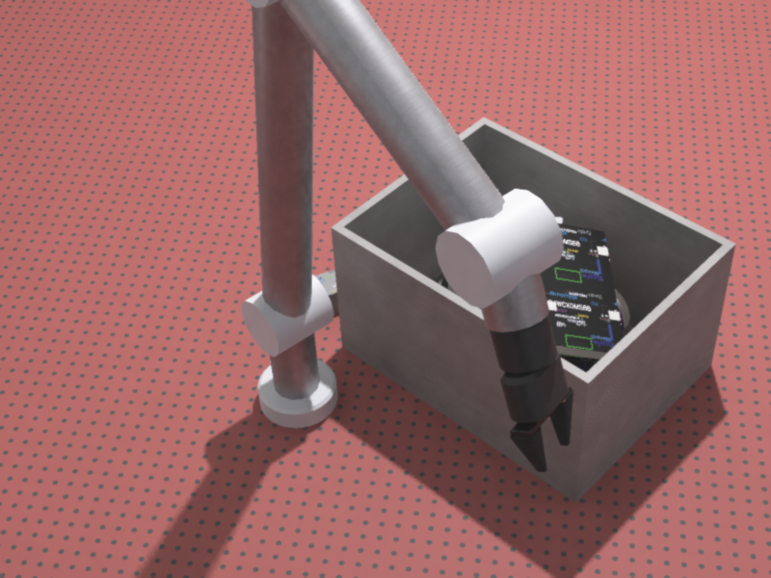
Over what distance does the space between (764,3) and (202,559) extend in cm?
148.2

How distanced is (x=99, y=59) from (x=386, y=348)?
93.7 centimetres

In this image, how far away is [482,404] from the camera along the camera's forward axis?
1.613 metres

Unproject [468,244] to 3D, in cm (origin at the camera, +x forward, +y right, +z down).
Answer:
(112.9, 7.3, -3.9)

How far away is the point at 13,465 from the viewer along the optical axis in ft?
5.453

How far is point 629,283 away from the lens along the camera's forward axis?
174.6cm

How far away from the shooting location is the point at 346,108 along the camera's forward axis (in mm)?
2182

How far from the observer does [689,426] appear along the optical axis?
1664 millimetres

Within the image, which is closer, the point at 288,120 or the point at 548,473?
the point at 288,120

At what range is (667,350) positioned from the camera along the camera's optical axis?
1577 mm

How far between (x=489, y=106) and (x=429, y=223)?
453 millimetres

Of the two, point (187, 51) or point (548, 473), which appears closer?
point (548, 473)

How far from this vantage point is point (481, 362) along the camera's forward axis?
5.125 ft

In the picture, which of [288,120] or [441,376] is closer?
[288,120]

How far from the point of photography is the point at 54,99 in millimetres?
2234

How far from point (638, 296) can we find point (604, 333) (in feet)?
0.575

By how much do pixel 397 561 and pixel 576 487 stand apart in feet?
0.767

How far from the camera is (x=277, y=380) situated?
5.462 feet

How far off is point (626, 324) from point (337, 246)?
40.9 cm

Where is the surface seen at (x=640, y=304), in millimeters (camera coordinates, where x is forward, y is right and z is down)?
(1754, 345, 22)

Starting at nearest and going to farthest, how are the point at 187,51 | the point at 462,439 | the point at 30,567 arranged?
the point at 30,567 → the point at 462,439 → the point at 187,51

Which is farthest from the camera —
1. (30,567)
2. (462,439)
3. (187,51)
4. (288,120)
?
(187,51)

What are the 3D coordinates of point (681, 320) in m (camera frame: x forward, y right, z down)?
(1.566, 0.358, 0.038)
